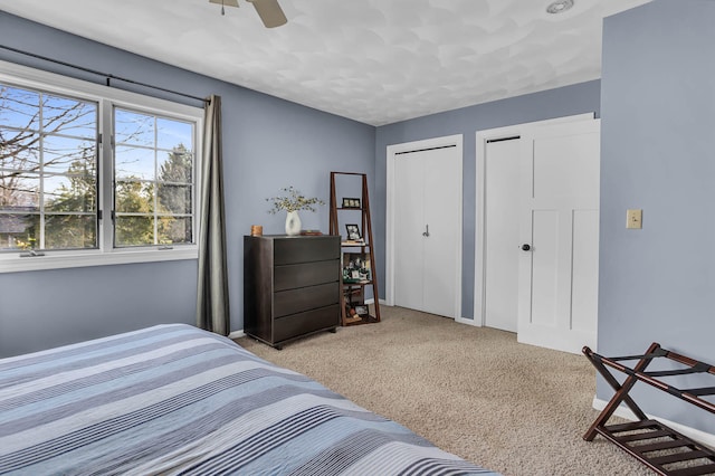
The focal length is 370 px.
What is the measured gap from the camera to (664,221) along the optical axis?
6.70ft

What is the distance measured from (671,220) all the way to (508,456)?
153cm

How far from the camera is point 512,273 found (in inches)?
152

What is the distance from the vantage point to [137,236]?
9.77 ft

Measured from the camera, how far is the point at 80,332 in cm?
264

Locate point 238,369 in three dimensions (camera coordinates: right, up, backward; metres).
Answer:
(-0.43, -0.47, -1.33)

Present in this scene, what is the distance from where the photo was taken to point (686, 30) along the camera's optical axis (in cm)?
197

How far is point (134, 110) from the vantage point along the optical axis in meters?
2.94

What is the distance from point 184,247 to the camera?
10.5ft

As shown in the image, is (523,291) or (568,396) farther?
(523,291)

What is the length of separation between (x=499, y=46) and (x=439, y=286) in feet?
8.70

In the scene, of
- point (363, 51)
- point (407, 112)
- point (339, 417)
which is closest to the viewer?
point (339, 417)

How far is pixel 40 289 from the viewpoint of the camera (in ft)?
8.09

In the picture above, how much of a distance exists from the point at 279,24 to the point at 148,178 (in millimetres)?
1904

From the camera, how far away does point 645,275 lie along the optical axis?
2.11m

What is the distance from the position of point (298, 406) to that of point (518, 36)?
2.71 m

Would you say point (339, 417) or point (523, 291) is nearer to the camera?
point (339, 417)

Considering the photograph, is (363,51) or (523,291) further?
(523,291)

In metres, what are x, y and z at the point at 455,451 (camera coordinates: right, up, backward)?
(0.49, -1.06, -1.85)

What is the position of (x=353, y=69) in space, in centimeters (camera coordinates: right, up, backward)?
(-3, 142, -314)

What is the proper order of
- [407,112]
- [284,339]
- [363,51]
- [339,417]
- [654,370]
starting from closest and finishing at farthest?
[339,417] → [654,370] → [363,51] → [284,339] → [407,112]

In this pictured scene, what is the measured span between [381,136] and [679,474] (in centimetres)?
425

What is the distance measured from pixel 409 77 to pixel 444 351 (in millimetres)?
2444
